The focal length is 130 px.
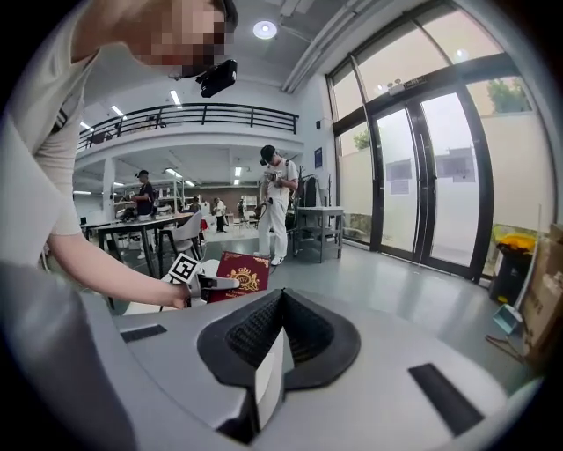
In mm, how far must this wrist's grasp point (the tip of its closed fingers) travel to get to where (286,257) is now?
1979

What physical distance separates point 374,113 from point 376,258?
247.4 cm

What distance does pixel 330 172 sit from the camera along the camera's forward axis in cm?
264.7

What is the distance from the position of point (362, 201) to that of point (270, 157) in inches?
74.03

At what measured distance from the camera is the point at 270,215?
5.619ft

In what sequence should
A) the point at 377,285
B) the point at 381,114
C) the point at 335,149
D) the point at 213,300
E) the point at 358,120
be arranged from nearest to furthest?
the point at 213,300 → the point at 377,285 → the point at 381,114 → the point at 358,120 → the point at 335,149

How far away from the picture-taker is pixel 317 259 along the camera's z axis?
192.8 centimetres

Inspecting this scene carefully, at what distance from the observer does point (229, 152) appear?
3.391 meters

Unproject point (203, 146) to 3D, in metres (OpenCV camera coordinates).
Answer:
(-1.907, -1.855, 2.624)

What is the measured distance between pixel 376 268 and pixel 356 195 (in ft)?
4.824

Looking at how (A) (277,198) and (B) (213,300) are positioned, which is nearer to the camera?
(B) (213,300)

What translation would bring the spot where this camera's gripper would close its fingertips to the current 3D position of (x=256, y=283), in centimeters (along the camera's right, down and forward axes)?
(-7.4, 12.1, 26.5)

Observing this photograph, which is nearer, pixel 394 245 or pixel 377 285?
pixel 377 285

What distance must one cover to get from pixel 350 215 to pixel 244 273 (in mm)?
2702

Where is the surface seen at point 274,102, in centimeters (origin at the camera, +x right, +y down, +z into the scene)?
(-27.0, -370.2, 320.2)

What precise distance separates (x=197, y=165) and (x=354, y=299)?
18.289 feet

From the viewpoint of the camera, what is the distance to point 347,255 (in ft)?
6.669

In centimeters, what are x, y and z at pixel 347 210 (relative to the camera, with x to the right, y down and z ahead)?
(134.7, -29.0, 267.2)

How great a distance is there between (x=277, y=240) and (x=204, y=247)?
1.828 meters

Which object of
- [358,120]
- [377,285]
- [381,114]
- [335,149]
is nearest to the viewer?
[377,285]

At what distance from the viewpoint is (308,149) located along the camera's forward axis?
10.386ft

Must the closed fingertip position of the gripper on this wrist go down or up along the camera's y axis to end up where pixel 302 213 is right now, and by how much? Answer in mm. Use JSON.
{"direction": "up", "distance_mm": 241}

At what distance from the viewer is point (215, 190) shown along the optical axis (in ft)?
17.272

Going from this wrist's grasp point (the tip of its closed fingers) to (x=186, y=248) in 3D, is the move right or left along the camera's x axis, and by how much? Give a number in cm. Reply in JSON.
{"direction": "left", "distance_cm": 98.8}

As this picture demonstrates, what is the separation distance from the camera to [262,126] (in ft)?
10.301

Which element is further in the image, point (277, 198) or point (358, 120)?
point (358, 120)

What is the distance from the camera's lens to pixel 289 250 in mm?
2351
